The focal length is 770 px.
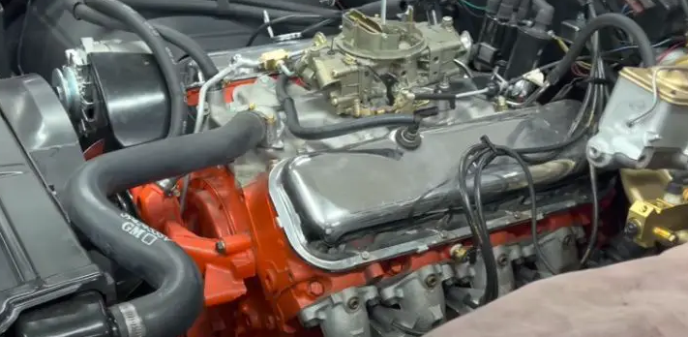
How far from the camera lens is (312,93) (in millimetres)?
1620

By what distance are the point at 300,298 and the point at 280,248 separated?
0.31 ft

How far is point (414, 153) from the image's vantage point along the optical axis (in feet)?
4.79

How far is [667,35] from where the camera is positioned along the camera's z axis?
1.58m

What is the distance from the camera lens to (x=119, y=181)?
4.25 ft

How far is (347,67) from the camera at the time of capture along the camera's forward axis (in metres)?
1.55

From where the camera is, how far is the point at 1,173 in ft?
4.14

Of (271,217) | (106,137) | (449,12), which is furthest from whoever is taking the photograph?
(449,12)

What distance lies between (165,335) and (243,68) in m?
0.78

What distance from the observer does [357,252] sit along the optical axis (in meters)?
1.39

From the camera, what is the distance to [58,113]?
1.53 metres

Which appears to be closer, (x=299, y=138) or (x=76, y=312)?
(x=76, y=312)

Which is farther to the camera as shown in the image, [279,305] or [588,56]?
[588,56]

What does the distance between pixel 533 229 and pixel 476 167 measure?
0.56 ft

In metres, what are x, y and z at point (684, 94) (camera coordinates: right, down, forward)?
(0.54, -0.12, 1.24)

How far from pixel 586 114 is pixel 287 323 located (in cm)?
73

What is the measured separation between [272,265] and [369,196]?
0.22 metres

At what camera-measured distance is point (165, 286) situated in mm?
1085

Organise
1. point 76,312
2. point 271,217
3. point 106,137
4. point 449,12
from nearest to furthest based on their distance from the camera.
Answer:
1. point 76,312
2. point 271,217
3. point 106,137
4. point 449,12

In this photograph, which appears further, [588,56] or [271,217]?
[588,56]

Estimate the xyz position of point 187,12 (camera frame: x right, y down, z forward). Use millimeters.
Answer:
(-437, -435, 2134)

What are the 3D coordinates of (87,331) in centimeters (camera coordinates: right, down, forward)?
(-33, 21, 98)

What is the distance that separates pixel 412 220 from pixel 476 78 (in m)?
0.49
